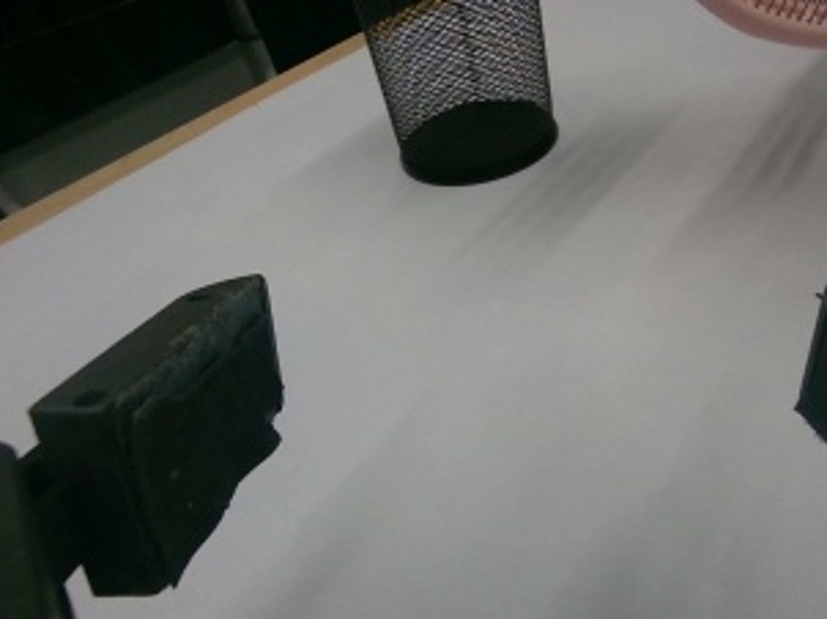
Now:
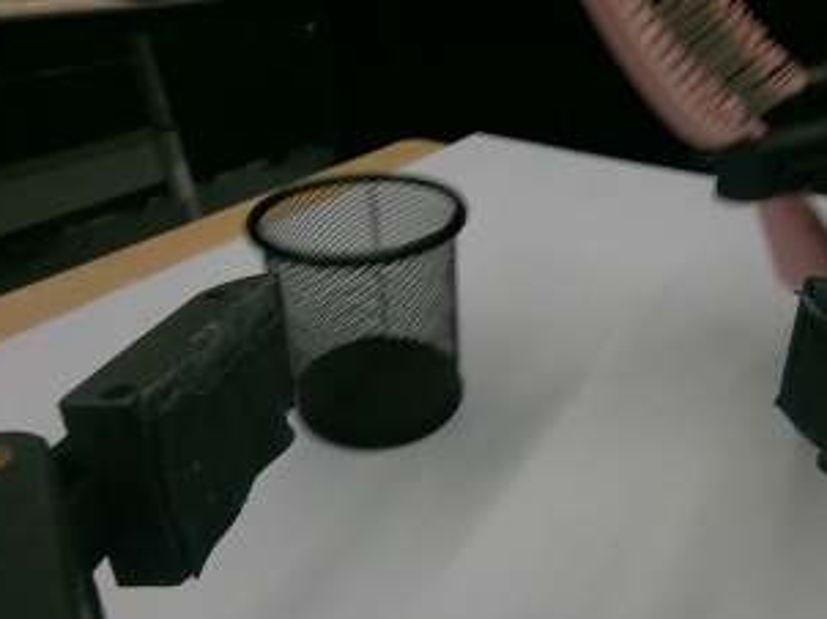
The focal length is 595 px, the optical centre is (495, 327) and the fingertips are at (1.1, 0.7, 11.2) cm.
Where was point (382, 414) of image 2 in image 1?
[478, 151]
